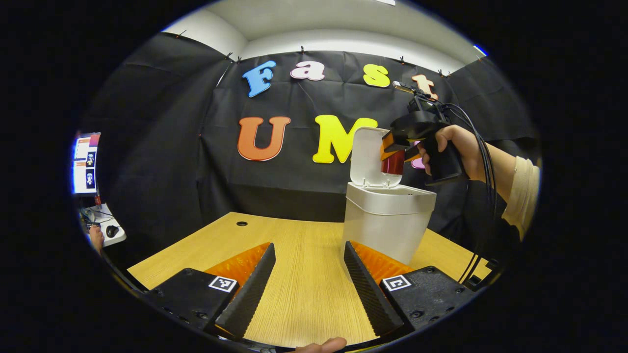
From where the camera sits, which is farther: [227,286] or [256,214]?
[256,214]

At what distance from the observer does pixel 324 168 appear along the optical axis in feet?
2.518

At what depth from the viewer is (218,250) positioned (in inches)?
15.21

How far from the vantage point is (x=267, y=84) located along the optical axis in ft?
2.454

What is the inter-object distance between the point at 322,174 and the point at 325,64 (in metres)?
0.820

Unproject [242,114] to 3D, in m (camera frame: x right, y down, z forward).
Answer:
(-0.395, -0.420, 0.752)

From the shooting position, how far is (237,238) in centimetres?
49.8

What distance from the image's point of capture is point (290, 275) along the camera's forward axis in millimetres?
333

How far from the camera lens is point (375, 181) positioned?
1.419ft

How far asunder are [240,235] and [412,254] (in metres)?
0.570

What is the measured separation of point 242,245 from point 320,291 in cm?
31.3

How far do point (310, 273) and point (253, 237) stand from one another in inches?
11.39

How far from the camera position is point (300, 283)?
302mm

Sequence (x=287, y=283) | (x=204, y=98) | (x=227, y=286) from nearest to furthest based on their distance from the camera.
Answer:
(x=227, y=286) → (x=287, y=283) → (x=204, y=98)

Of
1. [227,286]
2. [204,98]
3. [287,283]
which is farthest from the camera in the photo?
[204,98]

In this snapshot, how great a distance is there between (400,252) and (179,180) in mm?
984

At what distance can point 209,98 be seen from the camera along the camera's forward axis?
69.0cm

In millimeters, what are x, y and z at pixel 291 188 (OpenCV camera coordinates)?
(-102, 42, 760)

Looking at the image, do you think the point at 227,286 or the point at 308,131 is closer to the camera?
the point at 227,286

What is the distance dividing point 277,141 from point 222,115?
1.298ft

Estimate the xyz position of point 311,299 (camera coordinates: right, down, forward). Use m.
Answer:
(-0.001, 0.291, 0.245)

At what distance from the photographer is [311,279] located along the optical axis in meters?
0.321
